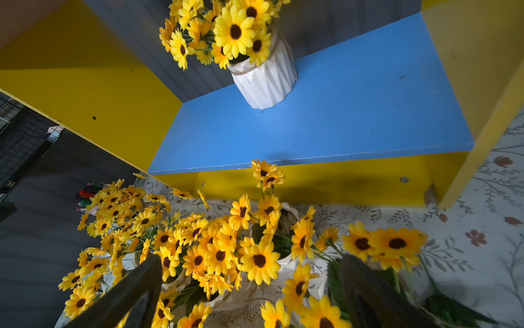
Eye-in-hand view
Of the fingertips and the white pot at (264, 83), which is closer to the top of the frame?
the white pot at (264, 83)
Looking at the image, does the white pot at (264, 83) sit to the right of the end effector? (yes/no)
yes
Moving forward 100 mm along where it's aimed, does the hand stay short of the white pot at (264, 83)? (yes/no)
yes
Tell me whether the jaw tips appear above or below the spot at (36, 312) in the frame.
above
